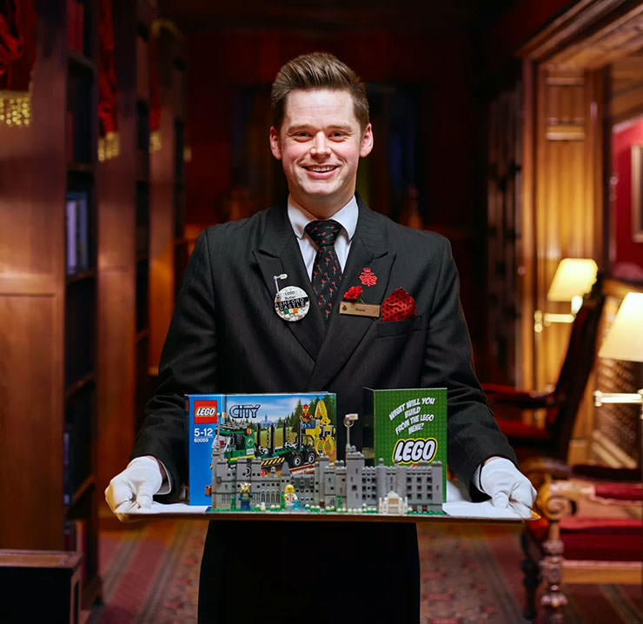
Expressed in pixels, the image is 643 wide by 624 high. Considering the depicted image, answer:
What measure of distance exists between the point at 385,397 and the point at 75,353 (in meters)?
2.71

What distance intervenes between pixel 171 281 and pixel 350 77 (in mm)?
5240

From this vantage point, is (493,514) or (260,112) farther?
(260,112)

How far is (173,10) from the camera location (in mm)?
8562

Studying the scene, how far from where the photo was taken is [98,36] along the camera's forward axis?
14.3 ft

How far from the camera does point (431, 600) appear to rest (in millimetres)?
4250

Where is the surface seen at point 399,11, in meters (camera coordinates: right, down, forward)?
(0.66, -2.54, 8.59)

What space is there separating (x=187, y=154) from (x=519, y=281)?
120 inches

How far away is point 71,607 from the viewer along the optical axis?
3.13 metres

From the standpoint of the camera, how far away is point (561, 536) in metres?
3.71

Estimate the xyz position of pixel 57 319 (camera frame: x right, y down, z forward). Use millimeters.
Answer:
(-953, 27, 3668)

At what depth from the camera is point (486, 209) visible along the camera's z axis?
8680mm

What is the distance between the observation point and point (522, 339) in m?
6.79

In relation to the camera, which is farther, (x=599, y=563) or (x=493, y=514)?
(x=599, y=563)

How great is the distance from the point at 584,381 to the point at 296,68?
3285mm

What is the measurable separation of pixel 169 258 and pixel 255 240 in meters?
5.14

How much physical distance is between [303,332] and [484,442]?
1.24 feet

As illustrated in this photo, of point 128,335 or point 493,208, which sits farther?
point 493,208

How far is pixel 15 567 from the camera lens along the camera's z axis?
10.1ft

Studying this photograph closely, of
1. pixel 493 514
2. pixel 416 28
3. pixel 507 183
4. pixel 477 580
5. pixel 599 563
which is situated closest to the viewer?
pixel 493 514

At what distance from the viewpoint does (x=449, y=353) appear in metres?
1.88

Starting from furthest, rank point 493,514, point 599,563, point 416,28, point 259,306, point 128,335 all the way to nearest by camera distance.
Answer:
point 416,28, point 128,335, point 599,563, point 259,306, point 493,514

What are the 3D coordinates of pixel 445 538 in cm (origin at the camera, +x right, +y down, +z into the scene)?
(63, 116, 518)
